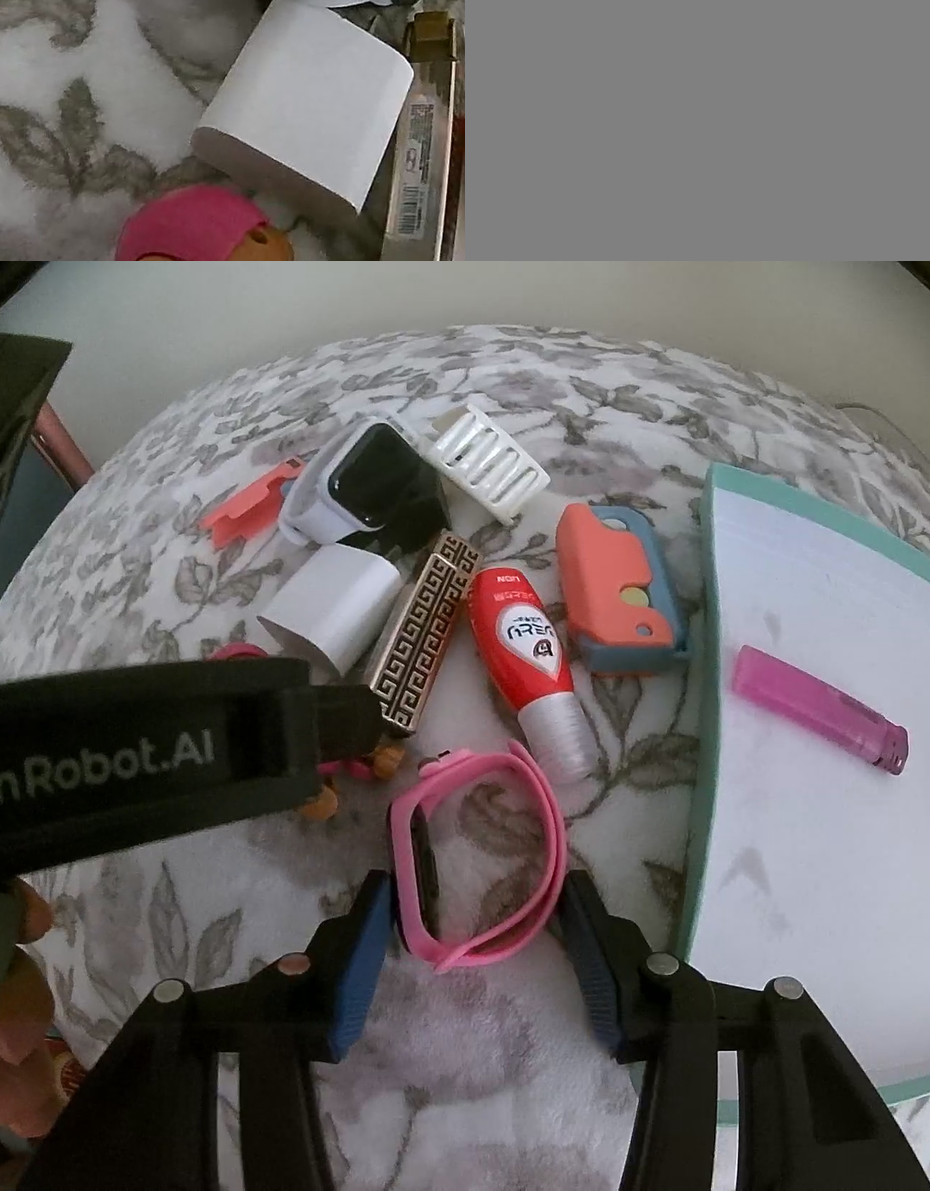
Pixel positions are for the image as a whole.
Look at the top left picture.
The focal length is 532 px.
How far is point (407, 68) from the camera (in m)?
0.132
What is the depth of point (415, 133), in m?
0.137
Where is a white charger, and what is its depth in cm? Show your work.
Pixel: (312, 108)
Edge pixels: (272, 195), (359, 28)
Size in the image = √((359 − 272)² + (195 − 28)²) = 188 px
True size ≈ 4.6 cm
Distance = focal length × true size / size in the image = 532 × 4.6 / 188 = 13.0 cm
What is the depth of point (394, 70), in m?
0.129
